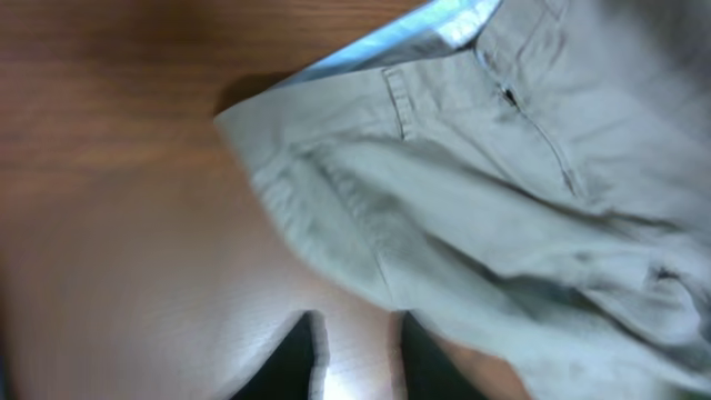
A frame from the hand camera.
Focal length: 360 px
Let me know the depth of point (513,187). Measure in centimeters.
About 29.1 cm.

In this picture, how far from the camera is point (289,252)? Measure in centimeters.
About 24.6 cm.

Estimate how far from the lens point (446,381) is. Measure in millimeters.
About 58 mm.

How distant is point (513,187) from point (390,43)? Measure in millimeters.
About 148 mm.

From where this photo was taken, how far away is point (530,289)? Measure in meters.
About 0.298 m.

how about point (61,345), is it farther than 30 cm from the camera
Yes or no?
No.

